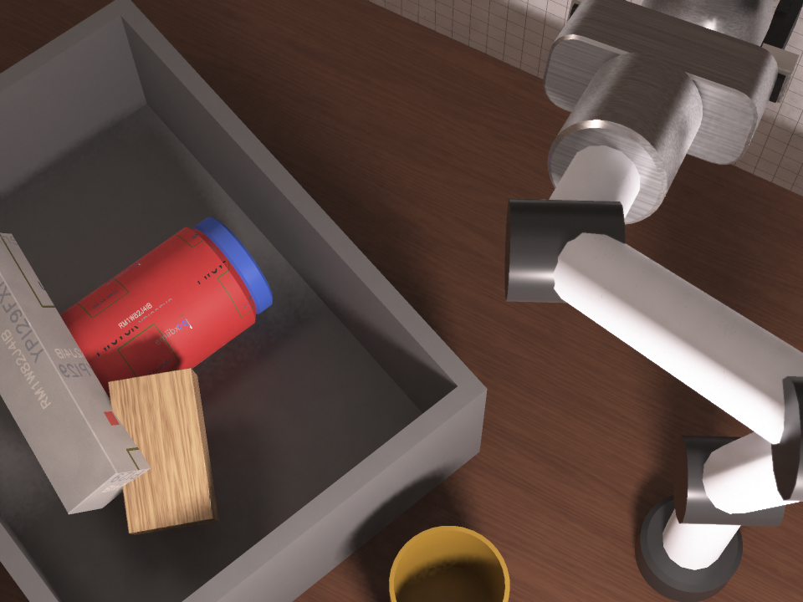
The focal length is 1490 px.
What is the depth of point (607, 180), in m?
0.775
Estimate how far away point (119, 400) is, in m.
0.967
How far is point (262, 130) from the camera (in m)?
1.171
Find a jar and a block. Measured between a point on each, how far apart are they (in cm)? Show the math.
Jar: at (171, 305), depth ≈ 101.4 cm
Block: at (167, 451), depth ≈ 96.1 cm
Offset in the image plane ≈ 9.4 cm
Depth offset = 101.4 - 96.1 = 5.3 cm
Distance = √(offset in the image plane² + depth offset²) = √(9.4² + 5.3²) = 10.8 cm
